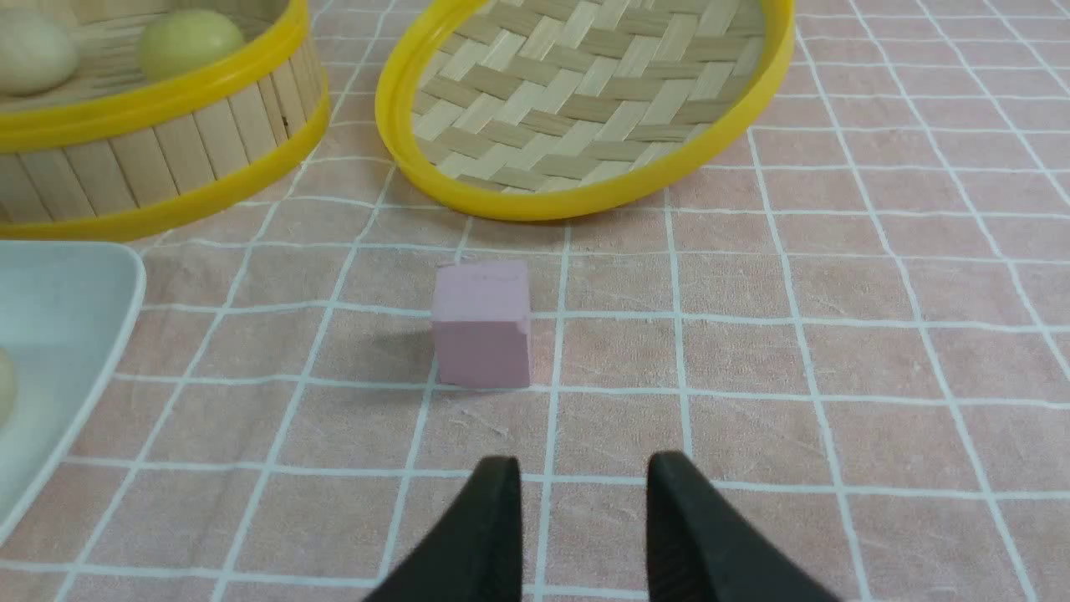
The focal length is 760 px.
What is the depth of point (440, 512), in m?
0.256
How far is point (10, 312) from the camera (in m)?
0.319
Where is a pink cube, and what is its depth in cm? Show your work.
Location: (481, 310)
Edge pixels: (481, 262), (481, 387)
Span in pixels = 387 - 262 = 125 px
Real span ≈ 4.8 cm
Depth = focal length * real span / span in pixels = 760 * 4.8 / 125 = 29.2 cm
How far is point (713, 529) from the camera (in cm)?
9.0
